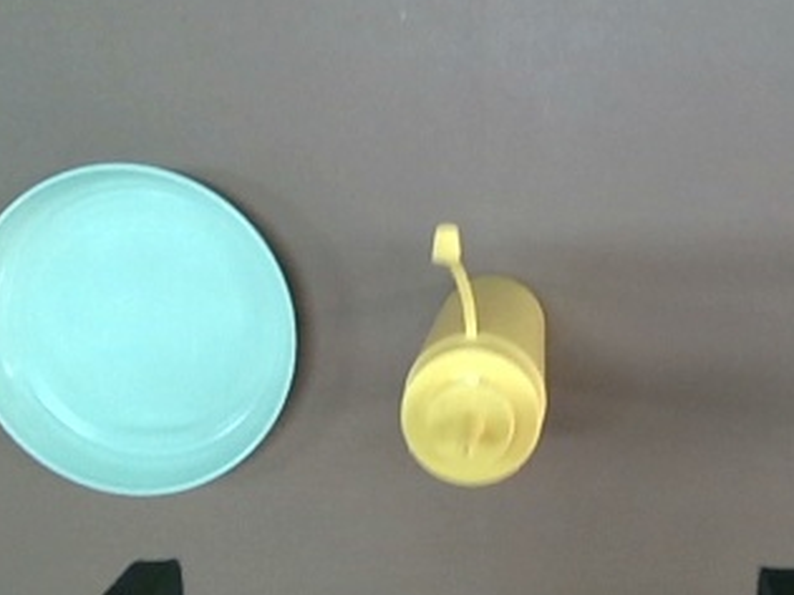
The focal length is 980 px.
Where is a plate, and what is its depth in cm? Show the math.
Position in the image: (129, 318)
Opposite edges: (131, 165), (131, 492)
Span in pixels = 492 - 165 = 327 px
Actual span ≈ 19.7 cm
Depth = focal length × actual span / span in pixels = 980 × 19.7 / 327 = 59.0 cm
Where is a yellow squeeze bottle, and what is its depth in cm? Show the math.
Position in the image: (472, 394)
Opposite edges: (423, 348), (544, 372)
Span in pixels = √((544 - 423)² + (372 - 348)²) = 123 px
Actual span ≈ 5.4 cm
Depth = focal length × actual span / span in pixels = 980 × 5.4 / 123 = 43.0 cm
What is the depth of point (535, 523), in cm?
60.0
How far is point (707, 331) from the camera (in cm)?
57.7
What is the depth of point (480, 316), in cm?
47.0
